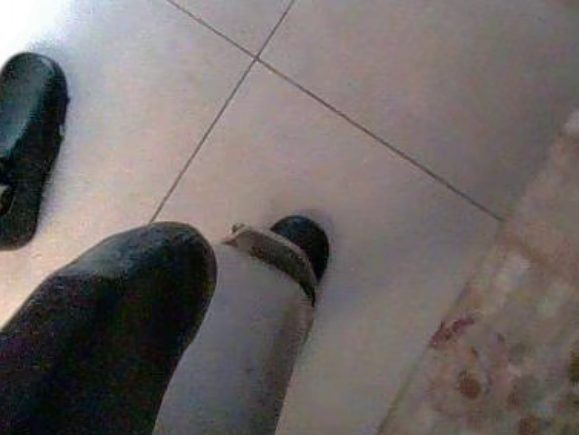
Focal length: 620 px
Seen from the camera, the spot at pixel (241, 105) lies at a depth of 60.5 cm.
The depth of the spot at pixel (185, 297) is 9.8 cm.
The scene depth at the spot at pixel (65, 82) is 62.0 cm.
Comparing the spot at pixel (120, 317) with the spot at pixel (36, 49), the object at greater depth is the spot at pixel (36, 49).
From the look of it, the spot at pixel (235, 0) is 59.4 cm from the camera.
The spot at pixel (76, 165) lies at roughly 62.4 cm from the camera.
